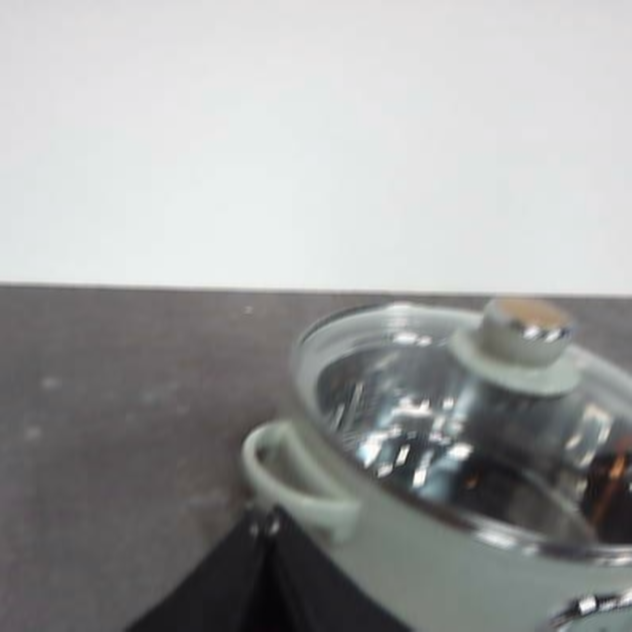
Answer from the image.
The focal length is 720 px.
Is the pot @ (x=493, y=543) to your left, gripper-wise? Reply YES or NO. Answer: NO.
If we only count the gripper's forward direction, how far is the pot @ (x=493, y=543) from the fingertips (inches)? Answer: 5.8
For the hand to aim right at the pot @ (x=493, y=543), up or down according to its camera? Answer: down
